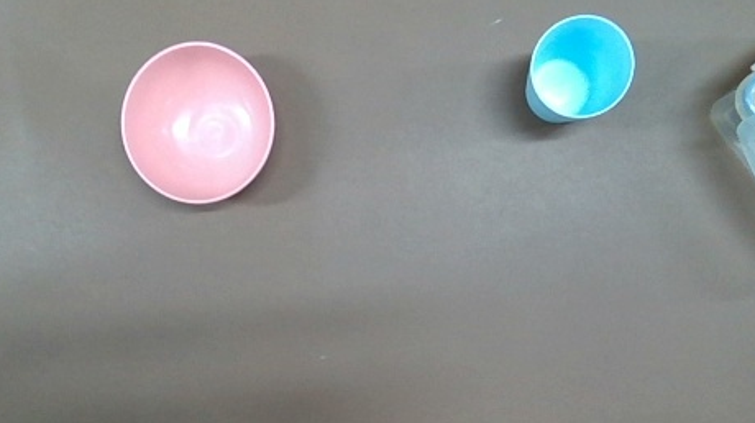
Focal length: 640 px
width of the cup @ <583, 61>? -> Somewhere near 0.089 metres.
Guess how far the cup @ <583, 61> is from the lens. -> I'd estimate 0.543 metres.
